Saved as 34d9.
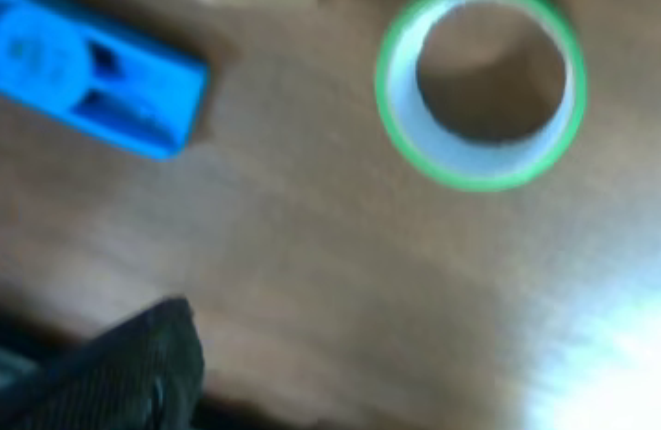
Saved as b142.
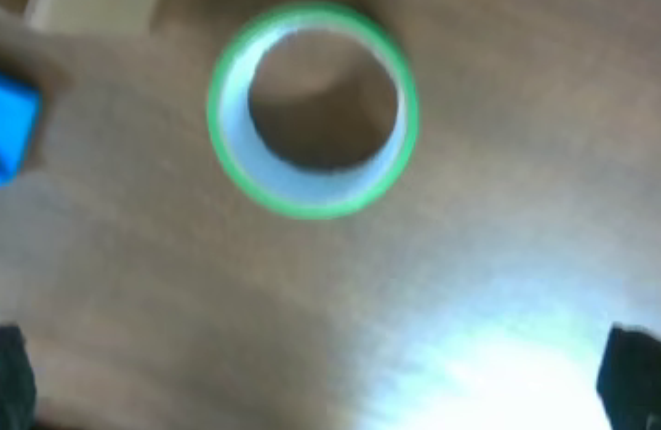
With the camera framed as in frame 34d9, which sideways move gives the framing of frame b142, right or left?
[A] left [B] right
[B] right
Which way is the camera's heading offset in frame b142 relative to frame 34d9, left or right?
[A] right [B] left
[A] right
